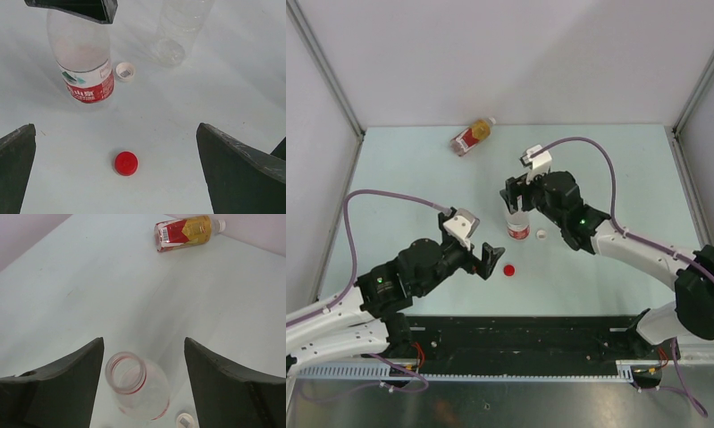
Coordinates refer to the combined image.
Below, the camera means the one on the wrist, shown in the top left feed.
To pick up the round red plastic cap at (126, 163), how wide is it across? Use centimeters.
About 3.3 centimeters.
